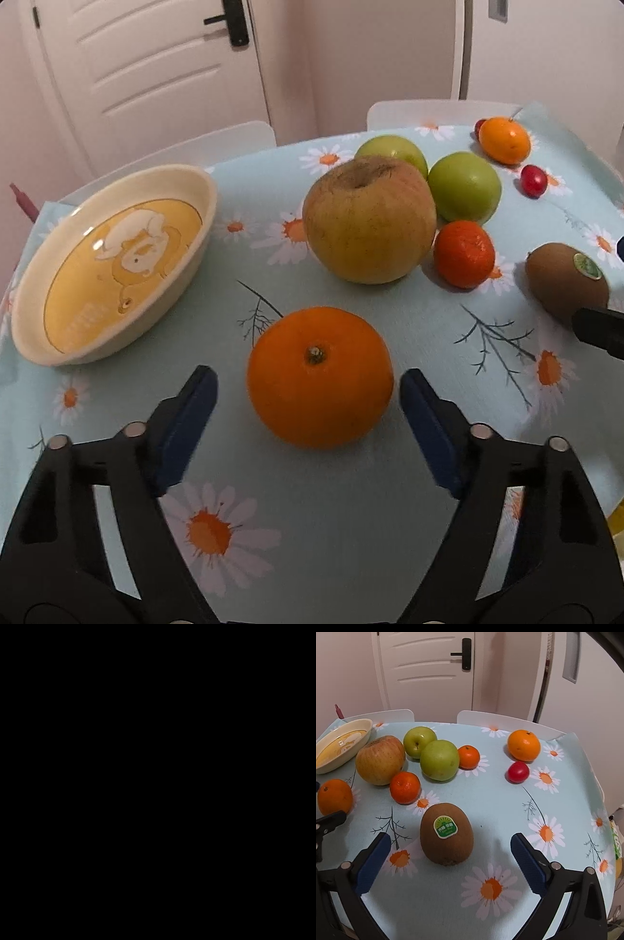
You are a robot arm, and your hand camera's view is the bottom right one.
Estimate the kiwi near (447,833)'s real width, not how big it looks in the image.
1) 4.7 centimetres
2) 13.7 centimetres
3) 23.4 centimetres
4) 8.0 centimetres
1) 4.7 centimetres
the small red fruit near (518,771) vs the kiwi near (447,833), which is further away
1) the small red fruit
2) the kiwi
1) the small red fruit
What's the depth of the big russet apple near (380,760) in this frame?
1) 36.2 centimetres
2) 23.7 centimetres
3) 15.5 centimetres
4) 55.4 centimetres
3) 15.5 centimetres
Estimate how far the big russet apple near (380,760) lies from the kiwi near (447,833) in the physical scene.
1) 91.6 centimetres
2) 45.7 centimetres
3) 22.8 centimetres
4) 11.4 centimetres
4) 11.4 centimetres
